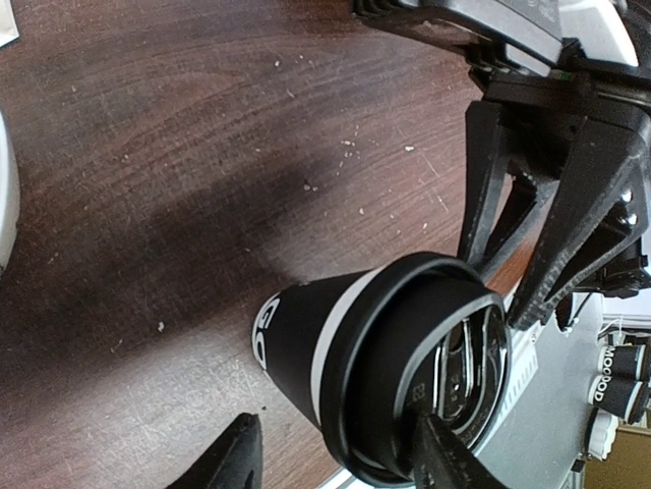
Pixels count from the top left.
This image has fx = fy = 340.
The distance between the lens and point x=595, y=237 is 114 millimeters.
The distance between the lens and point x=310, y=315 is 128 millimeters.
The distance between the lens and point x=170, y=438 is 159 millimeters.
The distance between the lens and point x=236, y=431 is 80 millimeters.
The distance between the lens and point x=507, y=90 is 116 millimeters.
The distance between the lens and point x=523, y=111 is 115 millimeters.
